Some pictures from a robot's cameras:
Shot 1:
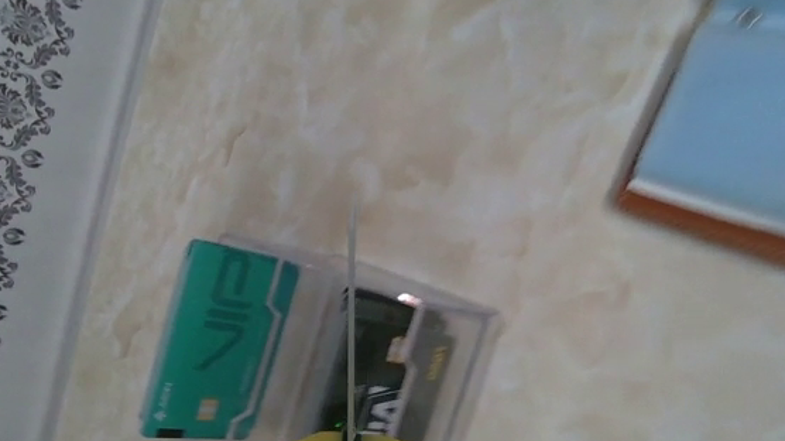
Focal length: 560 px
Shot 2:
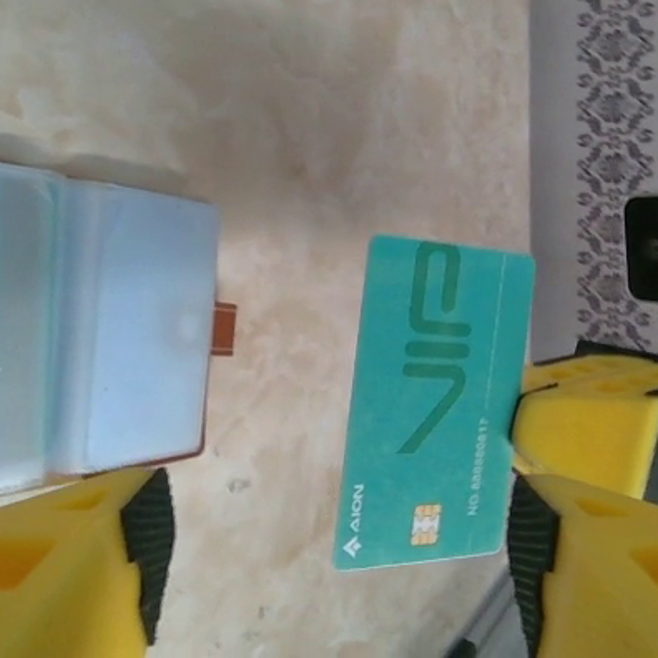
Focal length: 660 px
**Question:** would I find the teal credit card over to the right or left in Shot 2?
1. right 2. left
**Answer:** 1. right

